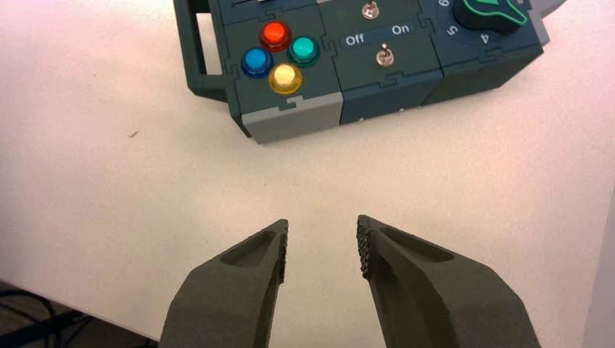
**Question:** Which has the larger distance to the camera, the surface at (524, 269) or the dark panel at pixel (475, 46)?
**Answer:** the surface at (524, 269)

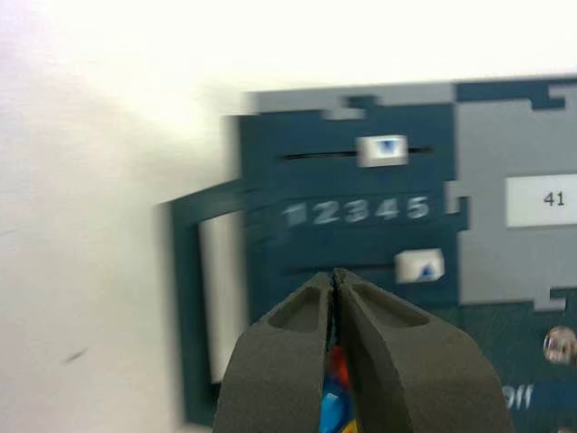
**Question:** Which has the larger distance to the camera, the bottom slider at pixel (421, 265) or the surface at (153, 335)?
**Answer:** the surface at (153, 335)

